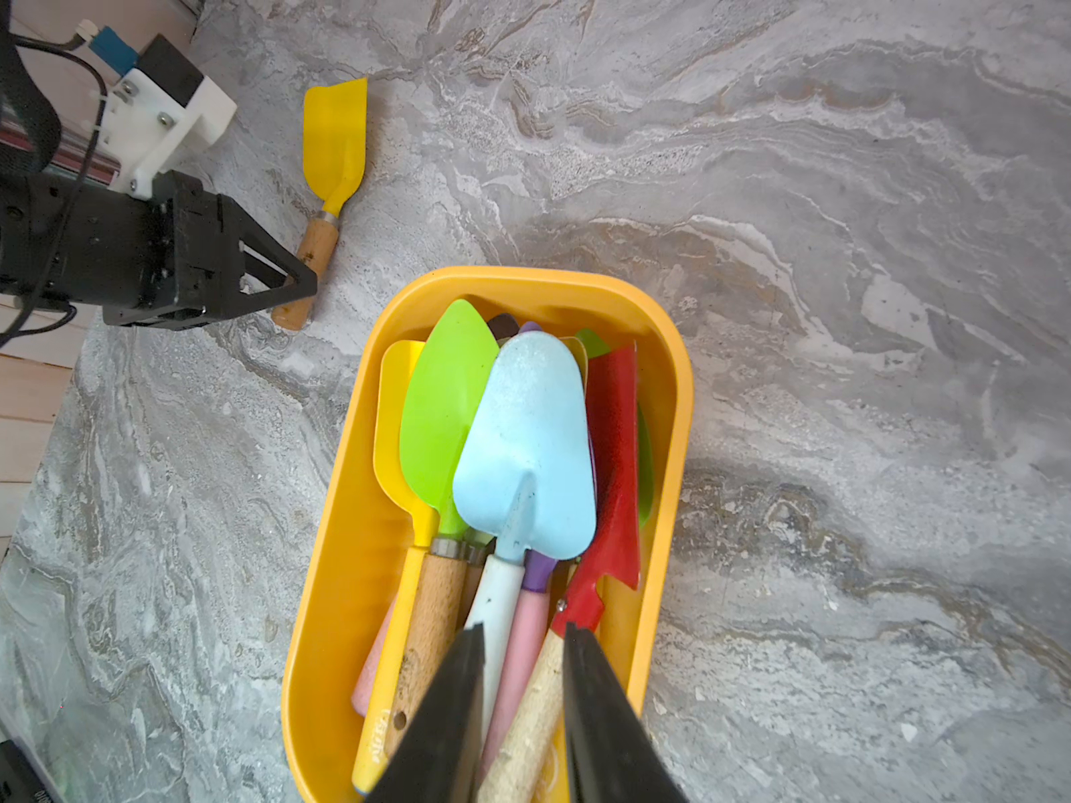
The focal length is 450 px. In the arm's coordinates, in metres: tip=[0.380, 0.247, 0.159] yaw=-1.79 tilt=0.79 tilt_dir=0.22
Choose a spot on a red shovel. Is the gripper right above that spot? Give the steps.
Red shovel: at (613, 556)
Where the gripper would land: (622, 588)
Gap right in the image ≈ -0.003 m
Gap up in the image ≈ 0.011 m
Image right, in the arm's axes = (cos(yaw), sin(yaw)) = (cos(-1.79), sin(-1.79)) = (-0.217, -0.976)
Image up, in the arm's axes = (-sin(yaw), cos(yaw)) = (0.976, -0.217)
Move = gap right · image right + gap up · image up = -0.003 · (-0.217, -0.976) + 0.011 · (0.976, -0.217) = (0.011, 0.001) m
Goal = tip + move = (0.380, 0.247) + (0.011, 0.001) = (0.391, 0.248) m
Length of the move = √(0.011² + 0.001²) = 0.011 m
Lined up (within 0.02 m)? 0.011 < 0.02, so yes
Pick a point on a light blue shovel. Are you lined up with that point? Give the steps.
Light blue shovel: at (523, 475)
Where the gripper would land: (622, 588)
Gap right in the image ≈ -0.046 m
Gap up in the image ≈ 0.043 m
Image right, in the arm's axes = (cos(yaw), sin(yaw)) = (cos(-1.79), sin(-1.79)) = (-0.217, -0.976)
Image up, in the arm's axes = (-sin(yaw), cos(yaw)) = (0.976, -0.217)
Move = gap right · image right + gap up · image up = -0.046 · (-0.217, -0.976) + 0.043 · (0.976, -0.217) = (0.052, 0.036) m
Goal = tip + move = (0.380, 0.247) + (0.052, 0.036) = (0.432, 0.283) m
Length of the move = √(0.052² + 0.036²) = 0.063 m
Lined up (within 0.02 m)? 0.063 ≥ 0.02, so no
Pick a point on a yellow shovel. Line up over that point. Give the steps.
Yellow shovel: at (332, 104)
Where the gripper would land: (622, 588)
Gap right in the image ≈ -0.218 m
Gap up in the image ≈ 0.316 m
Image right, in the arm's axes = (cos(yaw), sin(yaw)) = (cos(-1.79), sin(-1.79)) = (-0.217, -0.976)
Image up, in the arm's axes = (-sin(yaw), cos(yaw)) = (0.976, -0.217)
Move = gap right · image right + gap up · image up = -0.218 · (-0.217, -0.976) + 0.316 · (0.976, -0.217) = (0.356, 0.144) m
Goal = tip + move = (0.380, 0.247) + (0.356, 0.144) = (0.736, 0.391) m
Length of the move = √(0.356² + 0.144²) = 0.384 m
Already lined up (within 0.02 m)? 0.384 ≥ 0.02, so no
